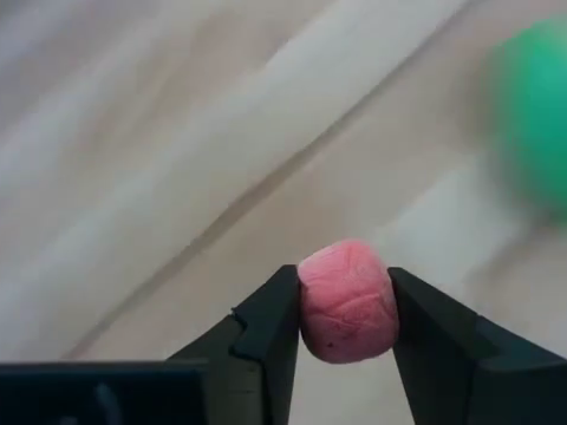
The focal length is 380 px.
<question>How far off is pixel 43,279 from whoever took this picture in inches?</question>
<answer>about 6.8 in</answer>
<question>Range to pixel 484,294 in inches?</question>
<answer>about 7.0 in</answer>
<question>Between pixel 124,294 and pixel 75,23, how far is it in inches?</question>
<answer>about 4.7 in</answer>
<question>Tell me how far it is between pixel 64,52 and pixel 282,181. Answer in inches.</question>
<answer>about 4.3 in</answer>
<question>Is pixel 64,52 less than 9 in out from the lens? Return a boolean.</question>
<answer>true</answer>
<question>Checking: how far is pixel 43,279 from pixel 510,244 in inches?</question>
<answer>about 8.5 in</answer>
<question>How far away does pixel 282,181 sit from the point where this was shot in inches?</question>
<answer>about 6.9 in</answer>
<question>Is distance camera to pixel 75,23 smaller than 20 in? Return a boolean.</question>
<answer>true</answer>
